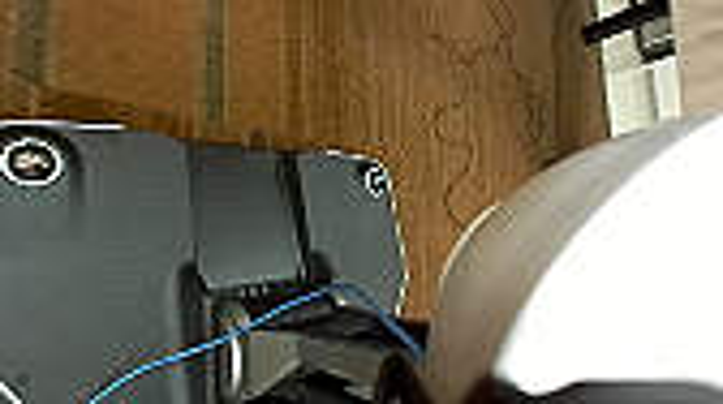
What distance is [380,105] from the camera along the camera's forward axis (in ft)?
3.91

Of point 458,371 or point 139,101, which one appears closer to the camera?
point 458,371

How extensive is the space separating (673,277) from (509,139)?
65.37 inches

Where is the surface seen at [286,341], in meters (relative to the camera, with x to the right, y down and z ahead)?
(-0.080, 0.149, 0.416)

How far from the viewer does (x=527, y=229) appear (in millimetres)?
110

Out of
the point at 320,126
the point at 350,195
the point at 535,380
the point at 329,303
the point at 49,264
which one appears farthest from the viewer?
the point at 320,126

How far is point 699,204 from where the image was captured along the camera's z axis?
10.3cm

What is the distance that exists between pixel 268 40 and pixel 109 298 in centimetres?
74.3

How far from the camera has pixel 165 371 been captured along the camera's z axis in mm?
455

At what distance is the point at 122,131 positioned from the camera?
47.3 cm

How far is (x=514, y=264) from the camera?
4.14 inches

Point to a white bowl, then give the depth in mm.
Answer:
(608, 268), 96 mm

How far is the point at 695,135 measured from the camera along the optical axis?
102 mm

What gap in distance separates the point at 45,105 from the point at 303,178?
46.7 centimetres

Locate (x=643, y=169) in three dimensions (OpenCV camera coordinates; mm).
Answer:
(72, -8, 100)

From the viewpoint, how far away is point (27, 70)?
0.66 meters

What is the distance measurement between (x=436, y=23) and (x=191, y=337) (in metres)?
1.28

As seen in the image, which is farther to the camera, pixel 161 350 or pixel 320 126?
pixel 320 126
